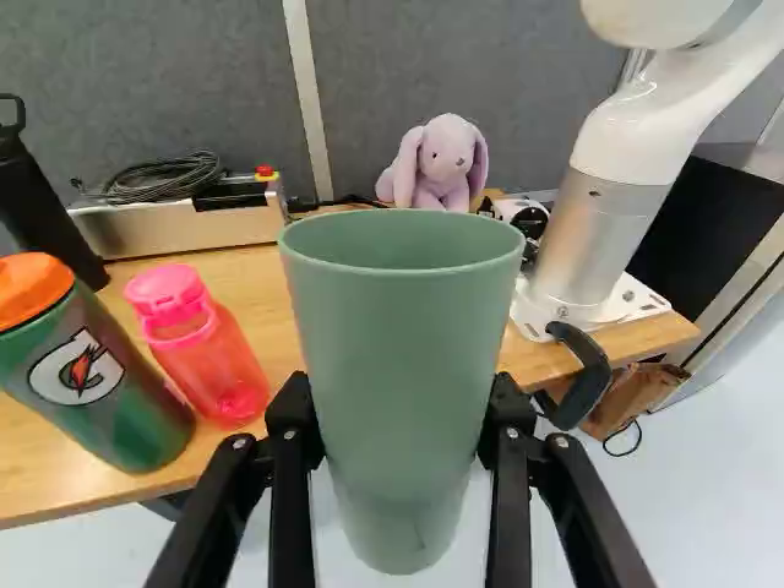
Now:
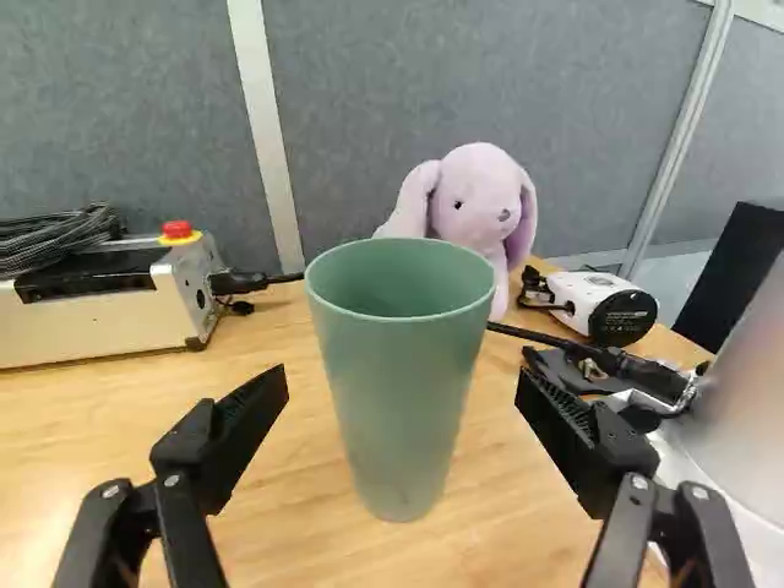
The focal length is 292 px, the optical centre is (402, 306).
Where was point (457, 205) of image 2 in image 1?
[434, 155]
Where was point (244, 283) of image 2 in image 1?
[306, 205]
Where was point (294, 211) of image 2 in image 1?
[327, 157]
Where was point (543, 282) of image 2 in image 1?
[491, 205]
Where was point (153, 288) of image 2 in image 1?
[266, 205]
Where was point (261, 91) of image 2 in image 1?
[306, 71]
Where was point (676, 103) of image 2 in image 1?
[615, 66]
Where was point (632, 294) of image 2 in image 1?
[532, 210]
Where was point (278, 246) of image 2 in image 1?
[315, 180]
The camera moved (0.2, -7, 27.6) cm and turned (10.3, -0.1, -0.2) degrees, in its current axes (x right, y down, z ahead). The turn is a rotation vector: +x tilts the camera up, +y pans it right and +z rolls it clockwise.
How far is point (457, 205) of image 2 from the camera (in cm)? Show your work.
Same point in image 1: (434, 155)
Lens distortion: small
With the camera's turn undone = (434, 155) rotated by (-10.3, 0.1, 0.2) degrees = (433, 217)
Disparity in x = 433 − 457 = -24 px
Pixels from centre = 433 − 402 = 31 px
Depth = (focal length × move right − pixels from centre × move ahead) ÷ disparity = (292 × 0.2 − 31 × 27.6) ÷ (-24) = (58.4 − 855.6) ÷ (-24) = -797.2 ÷ (-24) = 33.2 cm
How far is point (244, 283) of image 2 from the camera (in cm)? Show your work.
Same point in image 1: (306, 205)
Lens distortion: small
With the camera's turn undone = (306, 205) rotated by (-10.3, 0.1, 0.2) degrees = (311, 261)
Disparity in x = 311 − 244 = 67 px
Pixels from centre = 311 − 402 = -91 px
Depth = (focal length × move right − pixels from centre × move ahead) ÷ disparity = (292 × 0.2 − (-91) × 27.6) ÷ 67 = (58.4 − (-2511.6)) ÷ 67 = 2570 ÷ 67 = 38.4 cm
